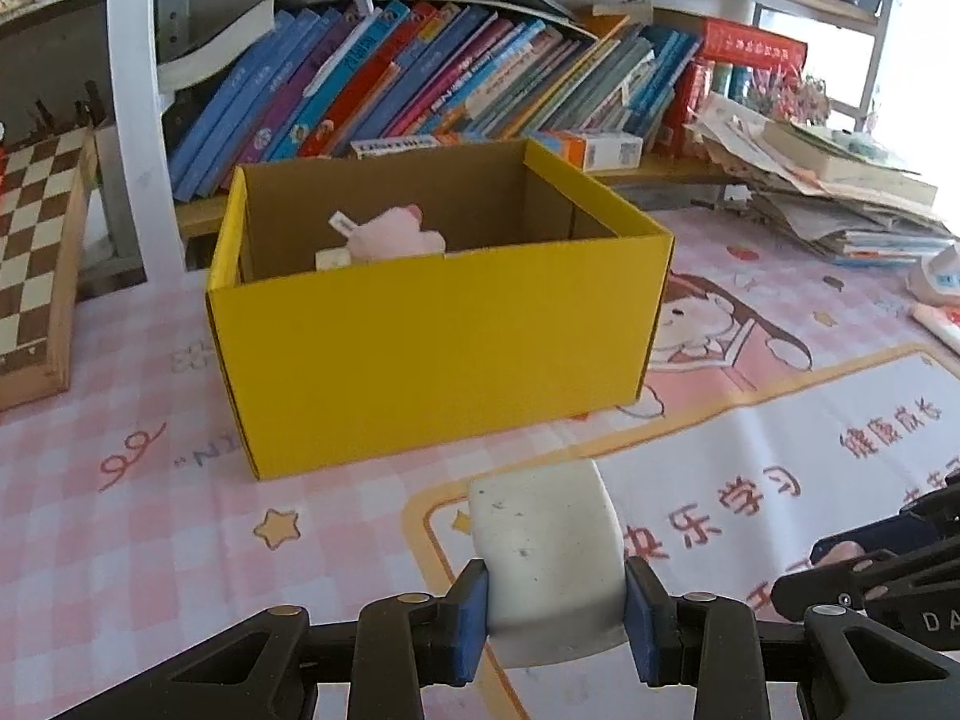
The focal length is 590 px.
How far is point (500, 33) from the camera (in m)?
0.540
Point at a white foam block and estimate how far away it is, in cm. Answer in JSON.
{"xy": [549, 556], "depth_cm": 14.7}
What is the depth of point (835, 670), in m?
0.072
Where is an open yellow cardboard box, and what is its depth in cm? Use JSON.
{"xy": [434, 334], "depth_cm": 28.4}
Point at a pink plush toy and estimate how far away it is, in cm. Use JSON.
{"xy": [394, 235], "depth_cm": 38.0}
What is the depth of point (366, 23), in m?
0.471
